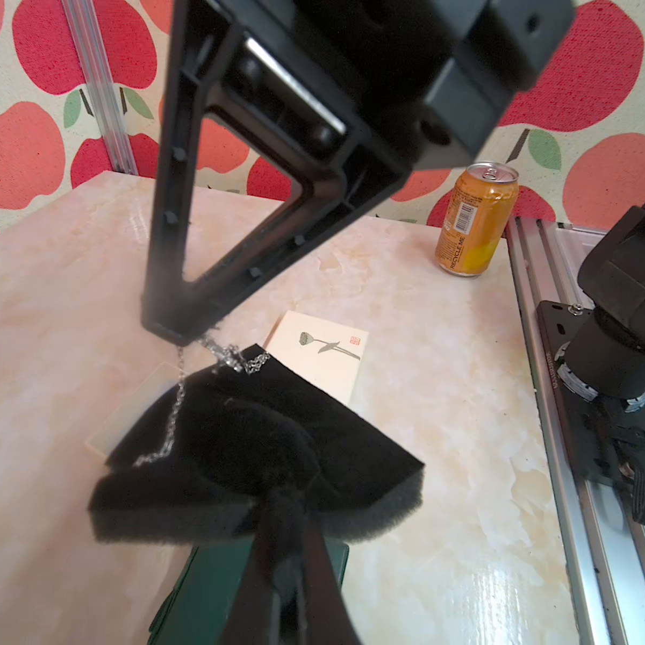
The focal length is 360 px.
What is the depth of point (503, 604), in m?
0.222
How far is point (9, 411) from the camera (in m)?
0.318
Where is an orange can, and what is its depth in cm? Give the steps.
Pixel: (483, 200)
Edges: (448, 207), (503, 229)
Span in the image = sqrt((503 - 448)^2 + (229 - 207)^2) = 59 px
True span ≈ 6.4 cm
Distance from the camera = focal length * true span / span in the image = 360 * 6.4 / 59 = 39.1 cm
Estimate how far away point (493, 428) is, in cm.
30.7
